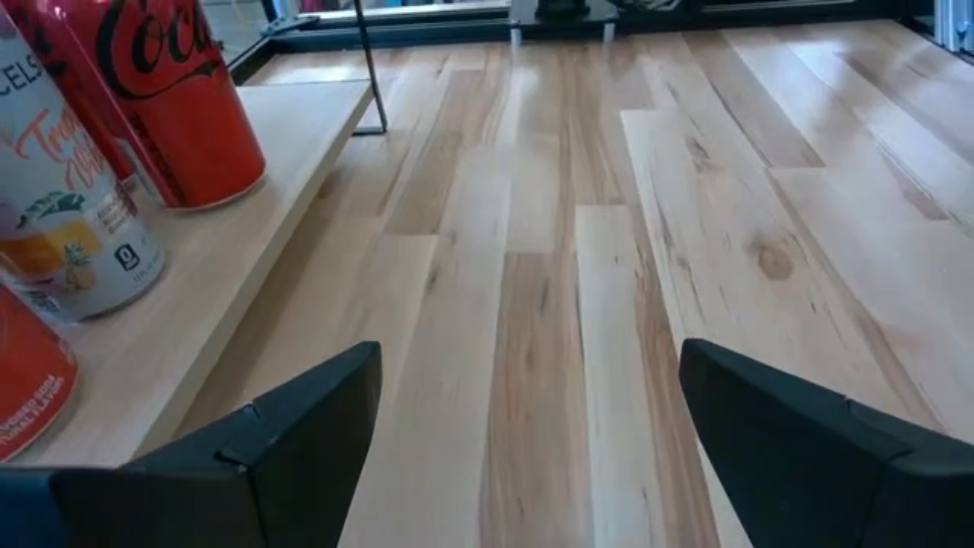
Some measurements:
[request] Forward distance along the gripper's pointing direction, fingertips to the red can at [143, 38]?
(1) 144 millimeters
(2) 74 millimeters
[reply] (1)
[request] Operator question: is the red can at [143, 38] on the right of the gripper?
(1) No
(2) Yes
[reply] (1)
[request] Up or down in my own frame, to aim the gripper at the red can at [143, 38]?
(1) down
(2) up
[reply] (2)
